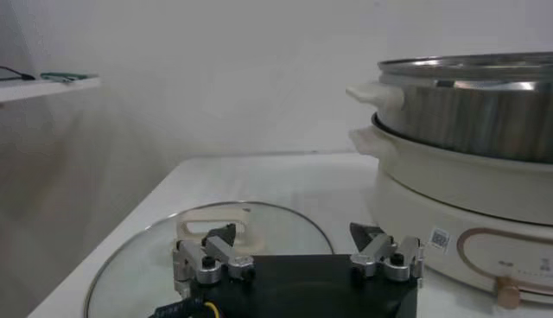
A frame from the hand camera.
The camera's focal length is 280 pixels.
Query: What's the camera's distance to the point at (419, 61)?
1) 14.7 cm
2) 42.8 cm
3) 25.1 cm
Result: 2) 42.8 cm
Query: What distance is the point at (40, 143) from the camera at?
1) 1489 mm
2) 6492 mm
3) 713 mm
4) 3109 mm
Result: 3) 713 mm
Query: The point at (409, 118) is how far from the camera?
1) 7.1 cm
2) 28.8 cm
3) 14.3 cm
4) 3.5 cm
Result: 2) 28.8 cm
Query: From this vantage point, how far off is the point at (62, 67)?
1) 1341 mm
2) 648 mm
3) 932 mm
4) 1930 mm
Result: 2) 648 mm
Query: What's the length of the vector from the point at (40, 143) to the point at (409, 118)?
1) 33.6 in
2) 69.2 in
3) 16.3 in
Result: 1) 33.6 in
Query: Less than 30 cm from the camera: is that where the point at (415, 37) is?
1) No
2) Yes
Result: 1) No
